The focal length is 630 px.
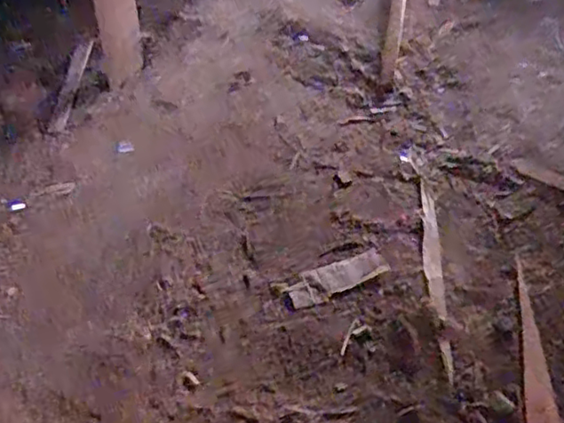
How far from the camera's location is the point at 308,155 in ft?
3.343

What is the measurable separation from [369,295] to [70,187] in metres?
0.459

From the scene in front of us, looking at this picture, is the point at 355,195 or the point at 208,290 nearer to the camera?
the point at 208,290

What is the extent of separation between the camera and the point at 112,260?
2.847ft

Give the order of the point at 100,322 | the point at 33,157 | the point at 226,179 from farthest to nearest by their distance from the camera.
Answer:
the point at 226,179 → the point at 33,157 → the point at 100,322

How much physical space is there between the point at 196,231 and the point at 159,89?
1.043ft

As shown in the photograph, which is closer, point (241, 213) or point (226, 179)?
point (241, 213)

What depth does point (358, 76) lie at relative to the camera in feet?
3.760

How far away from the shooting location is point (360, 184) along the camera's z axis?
3.232 feet

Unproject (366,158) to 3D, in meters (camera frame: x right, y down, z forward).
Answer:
(0.137, -0.086, 1.021)

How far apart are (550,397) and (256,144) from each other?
0.588 meters

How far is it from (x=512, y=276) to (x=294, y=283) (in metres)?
0.297

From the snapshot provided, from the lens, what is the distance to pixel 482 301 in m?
0.824

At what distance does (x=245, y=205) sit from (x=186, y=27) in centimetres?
45.9

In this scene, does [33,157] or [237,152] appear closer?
[33,157]

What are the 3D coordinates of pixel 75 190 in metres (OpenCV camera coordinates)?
(-0.303, -0.031, 0.946)

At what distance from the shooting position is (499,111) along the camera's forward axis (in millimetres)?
1092

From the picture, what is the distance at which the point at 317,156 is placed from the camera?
1019 mm

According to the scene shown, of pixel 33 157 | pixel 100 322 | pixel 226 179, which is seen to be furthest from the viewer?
pixel 226 179

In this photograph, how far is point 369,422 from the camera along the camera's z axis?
732 mm

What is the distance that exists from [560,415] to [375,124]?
21.86 inches

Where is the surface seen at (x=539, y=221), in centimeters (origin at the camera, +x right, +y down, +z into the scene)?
(38.2, 1.5, 92.4)

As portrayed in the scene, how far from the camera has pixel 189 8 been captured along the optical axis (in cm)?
122.3
